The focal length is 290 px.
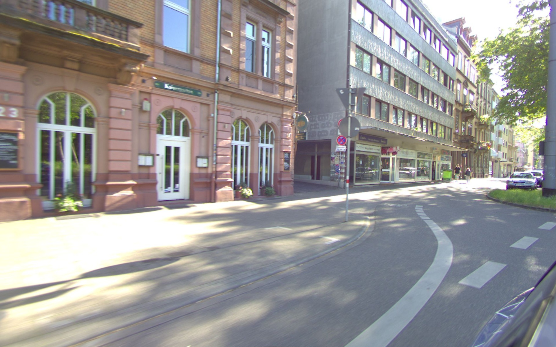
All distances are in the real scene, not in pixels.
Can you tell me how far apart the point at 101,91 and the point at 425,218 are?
10210 mm

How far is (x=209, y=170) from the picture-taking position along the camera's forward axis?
36.2 feet

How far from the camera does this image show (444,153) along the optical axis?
104 ft

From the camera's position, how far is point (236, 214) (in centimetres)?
833

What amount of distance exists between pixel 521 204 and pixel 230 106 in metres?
12.9

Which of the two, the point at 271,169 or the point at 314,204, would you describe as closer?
the point at 314,204

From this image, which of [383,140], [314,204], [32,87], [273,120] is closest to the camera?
[32,87]

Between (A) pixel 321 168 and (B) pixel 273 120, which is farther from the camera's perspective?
(A) pixel 321 168

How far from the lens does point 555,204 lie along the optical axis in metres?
11.0

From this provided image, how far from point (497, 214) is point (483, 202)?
150 inches

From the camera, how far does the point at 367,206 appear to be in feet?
36.9

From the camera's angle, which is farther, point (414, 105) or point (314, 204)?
point (414, 105)

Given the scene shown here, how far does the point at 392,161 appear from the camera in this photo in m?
23.2

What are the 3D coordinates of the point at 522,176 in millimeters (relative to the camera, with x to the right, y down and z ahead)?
(19586, 489, 22691)

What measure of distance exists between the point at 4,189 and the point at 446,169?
115ft

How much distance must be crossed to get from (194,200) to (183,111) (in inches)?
123

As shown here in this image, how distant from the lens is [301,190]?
1521 centimetres

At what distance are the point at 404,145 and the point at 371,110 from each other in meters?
6.31

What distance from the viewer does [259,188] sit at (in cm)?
1315

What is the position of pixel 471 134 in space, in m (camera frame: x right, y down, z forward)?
(25.22, -4.41, 36.73)

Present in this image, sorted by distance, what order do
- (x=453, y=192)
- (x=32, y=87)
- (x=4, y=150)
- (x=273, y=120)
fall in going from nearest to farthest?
(x=4, y=150)
(x=32, y=87)
(x=273, y=120)
(x=453, y=192)

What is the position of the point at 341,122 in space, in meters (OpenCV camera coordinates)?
(1.90, -1.30, 8.17)

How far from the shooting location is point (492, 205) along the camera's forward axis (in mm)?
11677
